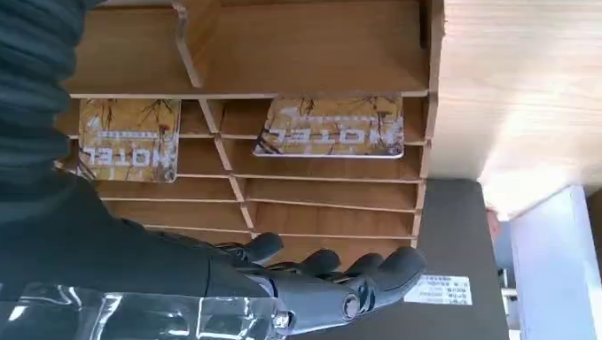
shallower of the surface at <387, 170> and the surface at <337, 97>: the surface at <337, 97>
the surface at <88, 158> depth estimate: 20.5 centimeters
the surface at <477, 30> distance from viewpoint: 22.5 centimeters
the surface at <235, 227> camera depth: 24.8 centimeters
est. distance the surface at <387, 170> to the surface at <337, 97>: 5.5 centimeters
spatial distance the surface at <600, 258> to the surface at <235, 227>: 45.8 centimeters
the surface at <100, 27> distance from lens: 20.0 centimeters
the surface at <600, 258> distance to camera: 44.1 centimeters
